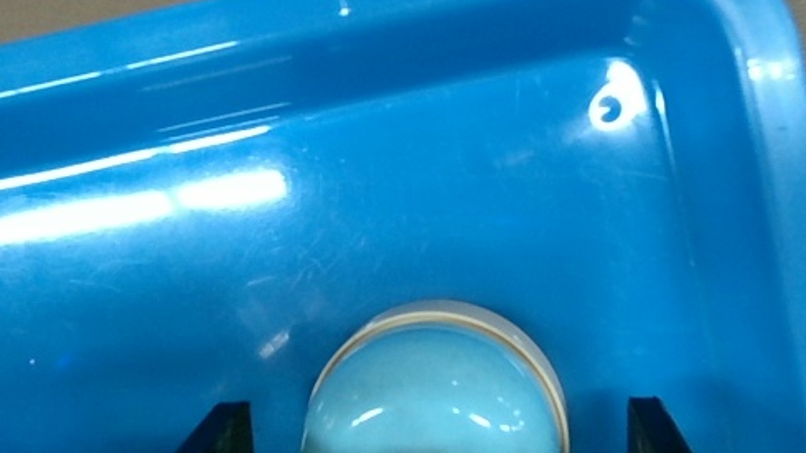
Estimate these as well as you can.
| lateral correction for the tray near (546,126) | Right |
